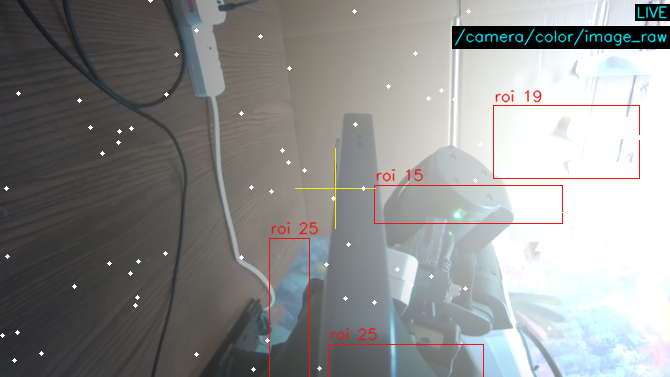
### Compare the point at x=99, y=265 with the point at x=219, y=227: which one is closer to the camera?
the point at x=99, y=265

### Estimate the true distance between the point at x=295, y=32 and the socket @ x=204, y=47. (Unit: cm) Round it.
43 centimetres

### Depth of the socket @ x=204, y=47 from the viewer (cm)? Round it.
52 centimetres

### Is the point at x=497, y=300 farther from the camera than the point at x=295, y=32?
no

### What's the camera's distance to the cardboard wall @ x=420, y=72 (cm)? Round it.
87 centimetres

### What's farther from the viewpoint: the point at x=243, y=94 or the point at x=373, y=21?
the point at x=373, y=21

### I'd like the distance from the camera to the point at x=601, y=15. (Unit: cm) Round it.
75 centimetres

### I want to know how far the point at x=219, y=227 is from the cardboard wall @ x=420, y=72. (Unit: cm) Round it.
62 centimetres

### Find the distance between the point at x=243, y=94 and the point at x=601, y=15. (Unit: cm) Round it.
81 centimetres

